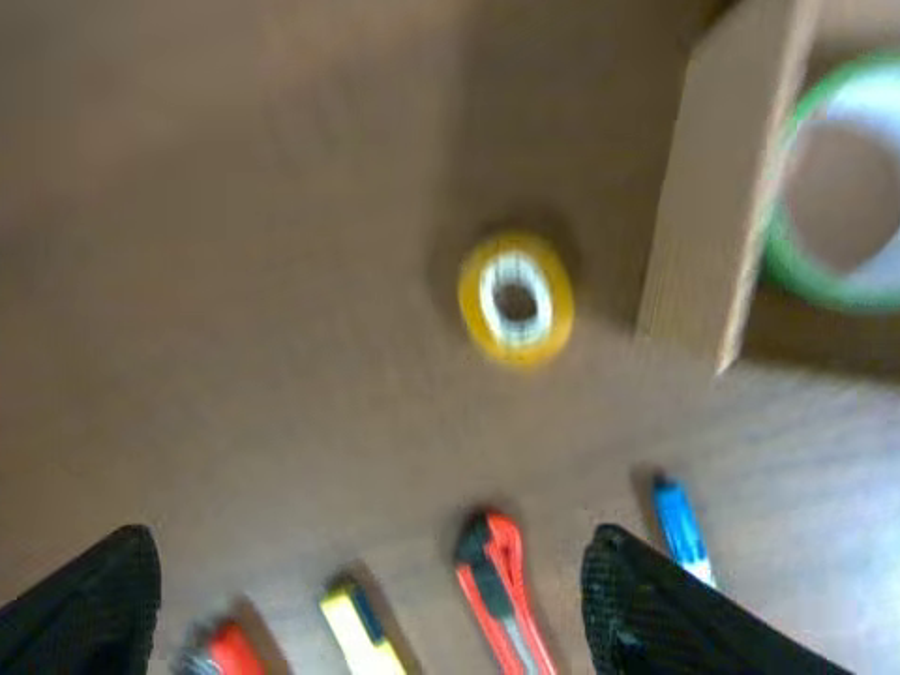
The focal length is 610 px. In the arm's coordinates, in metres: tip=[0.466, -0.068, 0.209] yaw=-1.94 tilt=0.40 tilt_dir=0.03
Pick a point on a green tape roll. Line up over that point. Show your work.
Green tape roll: pixel (870, 244)
Going straight down, the gripper lands at: (445, 369)
Gap right in the picture ~ 0.191 m
Gap up in the picture ~ 0.063 m
Picture right, in the arm's axes = (cos(yaw), sin(yaw)) = (cos(-1.94), sin(-1.94)) = (-0.361, -0.933)
Picture up, in the arm's axes = (-sin(yaw), cos(yaw)) = (0.933, -0.361)
Move = gap right * picture right + gap up * picture up = 0.191 * (-0.361, -0.933) + 0.063 * (0.933, -0.361) = (-0.010, -0.201) m
Target = tip + move = (0.466, -0.068) + (-0.010, -0.201) = (0.456, -0.269) m
Length of the move = sqrt((-0.010)**2 + (-0.201)**2) = 0.201 m
Lined up before the move (within 0.02 m)? 0.201 >= 0.02, so no
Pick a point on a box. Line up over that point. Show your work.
Box: pixel (711, 310)
Going straight down, the gripper lands at: (445, 369)
Gap right in the picture ~ 0.094 m
Gap up in the picture ~ 0.035 m
Picture right, in the arm's axes = (cos(yaw), sin(yaw)) = (cos(-1.94), sin(-1.94)) = (-0.361, -0.933)
Picture up, in the arm's axes = (-sin(yaw), cos(yaw)) = (0.933, -0.361)
Move = gap right * picture right + gap up * picture up = 0.094 * (-0.361, -0.933) + 0.035 * (0.933, -0.361) = (-0.001, -0.100) m
Target = tip + move = (0.466, -0.068) + (-0.001, -0.100) = (0.465, -0.168) m
Length of the move = sqrt((-0.001)**2 + (-0.100)**2) = 0.100 m
Lined up before the move (within 0.02 m)? 0.100 >= 0.02, so no
